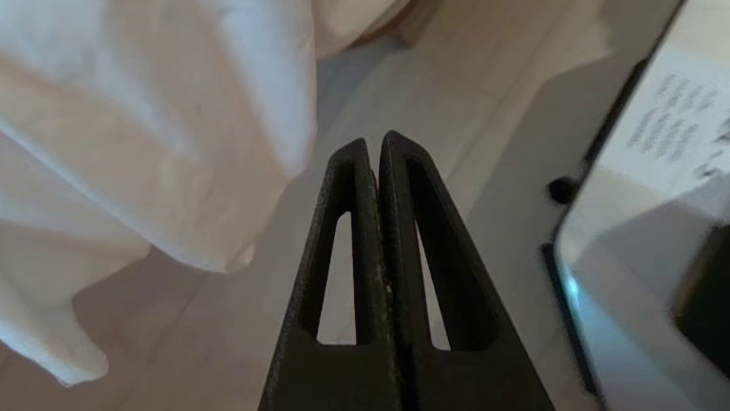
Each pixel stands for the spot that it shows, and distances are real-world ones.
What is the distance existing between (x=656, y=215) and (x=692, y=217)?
0.92 inches

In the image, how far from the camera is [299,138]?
13.09 inches

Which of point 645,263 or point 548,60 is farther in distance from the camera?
point 548,60

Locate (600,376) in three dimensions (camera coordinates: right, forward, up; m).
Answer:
(0.179, 0.489, -0.130)

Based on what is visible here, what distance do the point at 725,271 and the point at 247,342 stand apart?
21.73 inches

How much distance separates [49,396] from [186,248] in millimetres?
707

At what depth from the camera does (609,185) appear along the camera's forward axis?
1.545 ft

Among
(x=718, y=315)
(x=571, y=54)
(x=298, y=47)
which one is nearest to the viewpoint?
(x=298, y=47)

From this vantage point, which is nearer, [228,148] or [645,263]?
[228,148]

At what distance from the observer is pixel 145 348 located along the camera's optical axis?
0.838 m

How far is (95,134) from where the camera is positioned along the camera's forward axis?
0.242m

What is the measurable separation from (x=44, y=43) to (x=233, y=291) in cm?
62.7

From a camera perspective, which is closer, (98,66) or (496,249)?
(98,66)

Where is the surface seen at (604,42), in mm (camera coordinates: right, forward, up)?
(266, 702, 183)

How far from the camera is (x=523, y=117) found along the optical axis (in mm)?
722

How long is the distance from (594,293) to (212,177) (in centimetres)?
31.0

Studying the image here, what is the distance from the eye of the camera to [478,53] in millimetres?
733

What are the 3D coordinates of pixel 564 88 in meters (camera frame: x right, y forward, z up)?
(0.225, 0.711, 0.133)

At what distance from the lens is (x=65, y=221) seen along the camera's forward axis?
0.275 meters

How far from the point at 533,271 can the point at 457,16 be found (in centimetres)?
31.2

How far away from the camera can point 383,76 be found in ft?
2.488

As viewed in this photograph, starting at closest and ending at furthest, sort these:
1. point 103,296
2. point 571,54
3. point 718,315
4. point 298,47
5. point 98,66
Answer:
1. point 98,66
2. point 298,47
3. point 718,315
4. point 571,54
5. point 103,296

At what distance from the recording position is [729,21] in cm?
45.5
